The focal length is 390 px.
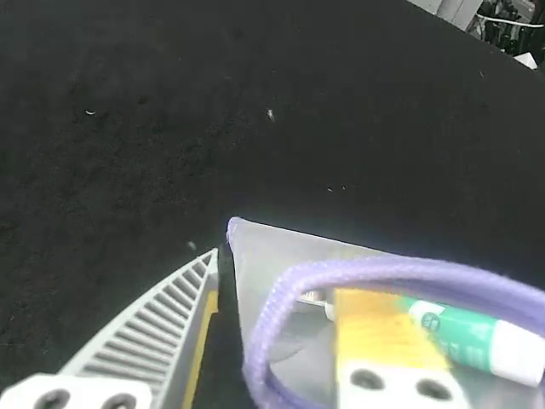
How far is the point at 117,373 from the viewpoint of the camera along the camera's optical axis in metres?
0.081

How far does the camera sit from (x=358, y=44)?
345mm

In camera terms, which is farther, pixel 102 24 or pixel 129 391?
pixel 102 24

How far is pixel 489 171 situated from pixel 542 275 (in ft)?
0.309

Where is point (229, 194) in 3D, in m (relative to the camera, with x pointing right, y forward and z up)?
(-0.025, 0.291, 0.004)

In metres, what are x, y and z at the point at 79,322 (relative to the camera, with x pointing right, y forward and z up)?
(-0.119, 0.253, -0.080)

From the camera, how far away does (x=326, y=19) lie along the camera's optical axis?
0.347 m

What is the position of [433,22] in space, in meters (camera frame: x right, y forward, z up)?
(0.160, 0.365, 0.166)

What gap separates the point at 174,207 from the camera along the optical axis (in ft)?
0.927

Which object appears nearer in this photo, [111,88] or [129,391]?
[129,391]

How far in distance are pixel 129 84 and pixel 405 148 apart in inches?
9.07

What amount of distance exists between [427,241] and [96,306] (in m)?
0.249

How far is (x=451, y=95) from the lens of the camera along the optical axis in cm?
34.7

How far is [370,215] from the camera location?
30.6cm

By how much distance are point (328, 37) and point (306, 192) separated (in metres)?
0.144

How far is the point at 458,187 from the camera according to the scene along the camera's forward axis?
1.064 feet

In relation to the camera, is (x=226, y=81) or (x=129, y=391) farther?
(x=226, y=81)

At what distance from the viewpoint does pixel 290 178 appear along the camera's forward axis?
0.993 ft

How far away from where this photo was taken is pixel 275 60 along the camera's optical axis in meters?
0.328

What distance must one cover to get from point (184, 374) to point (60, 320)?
0.199 metres

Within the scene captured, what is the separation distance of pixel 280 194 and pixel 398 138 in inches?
4.52
